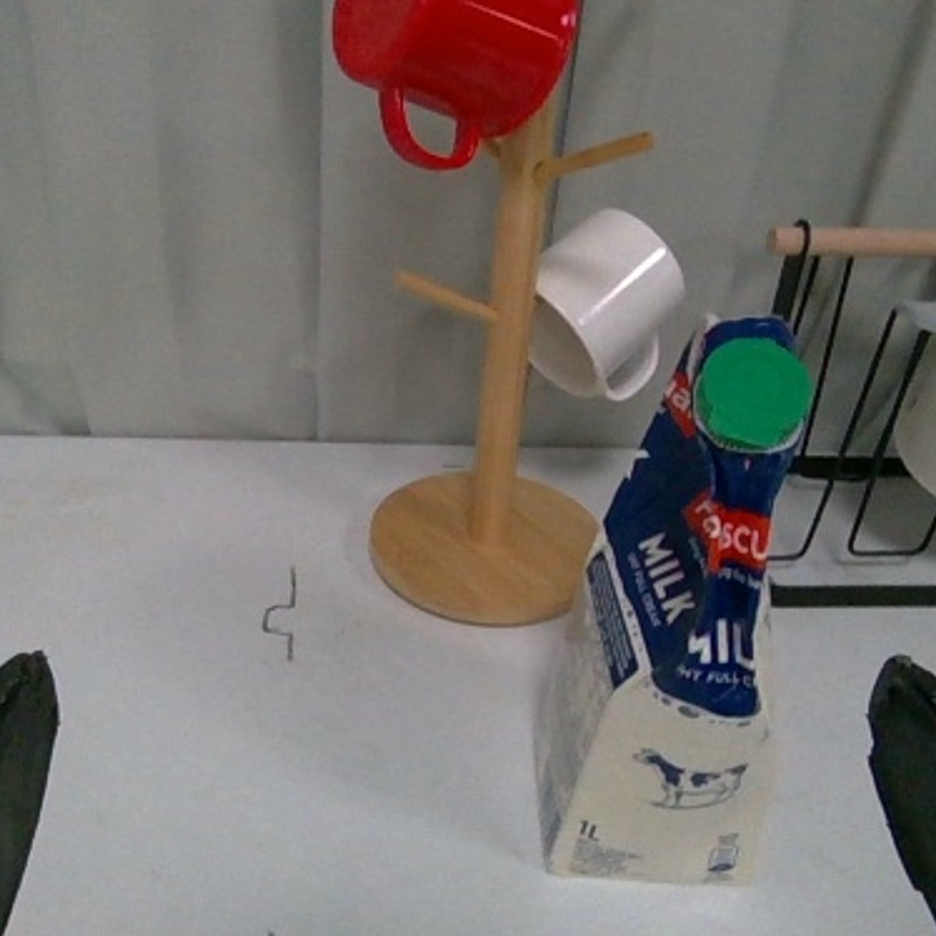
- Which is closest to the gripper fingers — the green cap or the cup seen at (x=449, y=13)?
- the green cap
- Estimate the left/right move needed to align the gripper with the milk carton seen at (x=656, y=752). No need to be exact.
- right: 3 in
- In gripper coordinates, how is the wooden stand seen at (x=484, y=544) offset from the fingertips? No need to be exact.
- right: 2 in / down: 9 in / forward: 14 in
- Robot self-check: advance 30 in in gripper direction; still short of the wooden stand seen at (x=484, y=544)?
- nope
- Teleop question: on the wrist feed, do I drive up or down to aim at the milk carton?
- down
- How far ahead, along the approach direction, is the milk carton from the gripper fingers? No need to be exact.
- ~6 in
